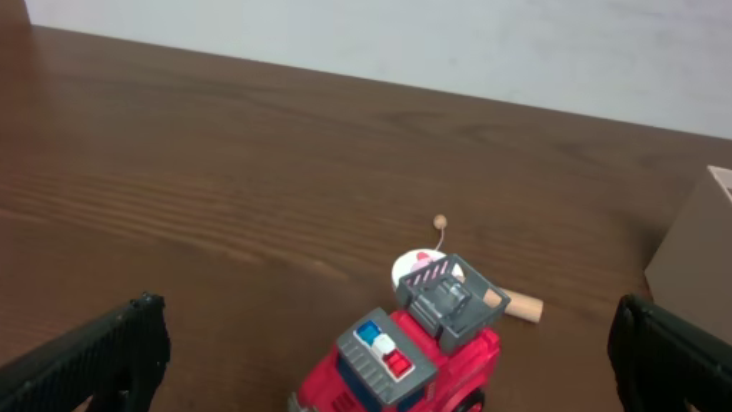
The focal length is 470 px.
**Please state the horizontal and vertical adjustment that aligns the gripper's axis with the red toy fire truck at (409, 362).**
1.2 centimeters right and 9.2 centimeters down

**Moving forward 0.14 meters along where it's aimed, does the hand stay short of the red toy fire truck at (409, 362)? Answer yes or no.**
no

